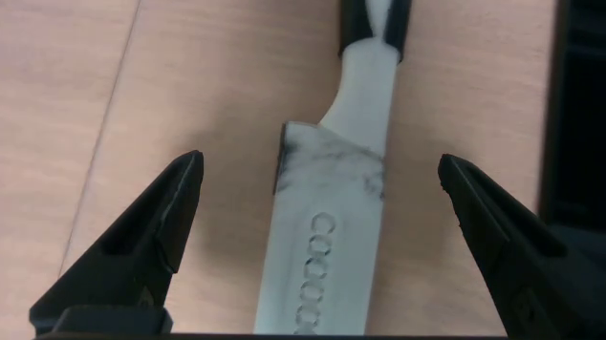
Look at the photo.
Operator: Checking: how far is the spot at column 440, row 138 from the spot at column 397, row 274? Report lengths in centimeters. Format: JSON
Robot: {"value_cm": 6.6}
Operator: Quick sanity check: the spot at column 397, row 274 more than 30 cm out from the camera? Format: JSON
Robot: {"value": false}
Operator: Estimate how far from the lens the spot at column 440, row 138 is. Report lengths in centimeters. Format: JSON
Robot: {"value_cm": 14.6}
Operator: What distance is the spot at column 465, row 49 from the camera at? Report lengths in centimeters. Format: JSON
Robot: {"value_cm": 15.0}
